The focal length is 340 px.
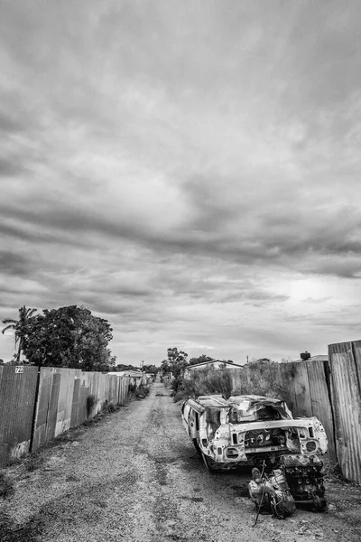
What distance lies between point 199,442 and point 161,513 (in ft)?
6.86

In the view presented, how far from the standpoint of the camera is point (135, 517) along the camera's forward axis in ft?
15.3

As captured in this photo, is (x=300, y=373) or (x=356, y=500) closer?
(x=356, y=500)

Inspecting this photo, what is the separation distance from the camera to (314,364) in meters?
8.26

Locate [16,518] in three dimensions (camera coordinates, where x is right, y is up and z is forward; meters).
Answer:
(-2.23, -3.37, 4.57)

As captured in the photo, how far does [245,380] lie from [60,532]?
1181cm

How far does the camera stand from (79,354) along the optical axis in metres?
44.1

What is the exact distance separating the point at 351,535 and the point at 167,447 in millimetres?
6198

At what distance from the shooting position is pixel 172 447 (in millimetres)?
9523

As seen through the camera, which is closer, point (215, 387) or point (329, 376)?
point (329, 376)

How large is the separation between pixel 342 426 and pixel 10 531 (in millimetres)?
5752

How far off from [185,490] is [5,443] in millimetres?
4310

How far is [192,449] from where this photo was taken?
30.4 ft

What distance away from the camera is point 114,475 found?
262 inches

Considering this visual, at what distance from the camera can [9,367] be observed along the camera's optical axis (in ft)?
25.7

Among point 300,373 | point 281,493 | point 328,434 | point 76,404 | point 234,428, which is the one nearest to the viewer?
point 281,493

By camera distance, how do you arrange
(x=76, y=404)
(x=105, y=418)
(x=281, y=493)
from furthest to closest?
(x=105, y=418), (x=76, y=404), (x=281, y=493)

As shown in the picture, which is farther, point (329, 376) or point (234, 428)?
point (329, 376)

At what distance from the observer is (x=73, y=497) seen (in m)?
5.45

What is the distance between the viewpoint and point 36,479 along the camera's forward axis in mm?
6516

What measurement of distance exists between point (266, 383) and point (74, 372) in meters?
7.25

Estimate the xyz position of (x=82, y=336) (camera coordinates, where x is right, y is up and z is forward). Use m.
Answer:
(-13.08, -8.74, 44.88)

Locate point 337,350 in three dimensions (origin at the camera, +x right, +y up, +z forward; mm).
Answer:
(3225, -1617, 6883)
